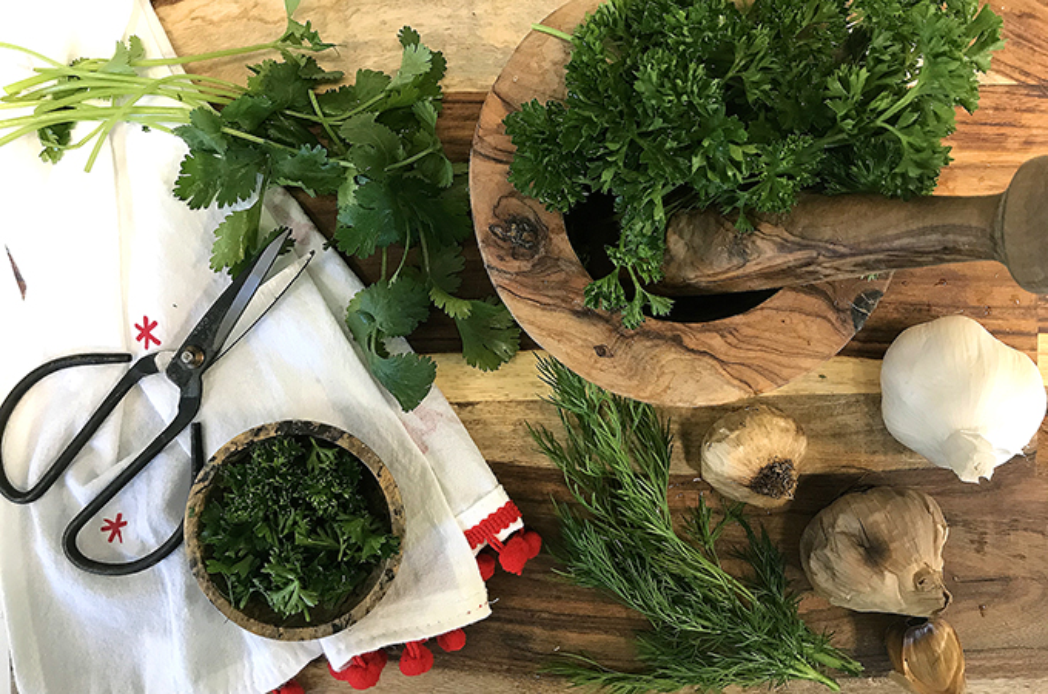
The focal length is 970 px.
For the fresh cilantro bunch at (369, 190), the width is 10.8 cm.
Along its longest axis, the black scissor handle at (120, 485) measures 8.5 cm.
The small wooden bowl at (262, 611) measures 8.0 cm across.
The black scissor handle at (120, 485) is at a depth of 37.5 cm.
